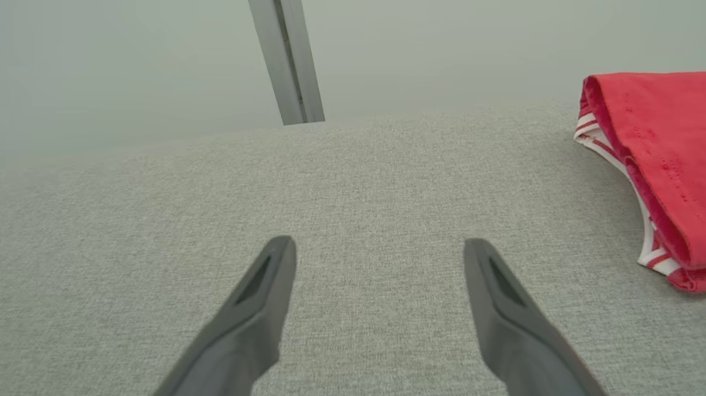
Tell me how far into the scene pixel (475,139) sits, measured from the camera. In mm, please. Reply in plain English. The z-distance from the camera to pixel (475,139) is 353mm.
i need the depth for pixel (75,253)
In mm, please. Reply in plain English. The photo places pixel (75,253) at a depth of 301mm.
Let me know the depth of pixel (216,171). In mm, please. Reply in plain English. The z-distance from the camera to pixel (216,171) is 371mm.
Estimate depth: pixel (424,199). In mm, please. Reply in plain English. Pixel (424,199) is at a depth of 287mm.
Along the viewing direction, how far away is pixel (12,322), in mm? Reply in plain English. The distance between the lens and pixel (12,322) is 255mm.
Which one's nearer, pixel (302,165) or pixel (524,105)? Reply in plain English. Out of pixel (302,165) and pixel (524,105), closest to the camera is pixel (302,165).
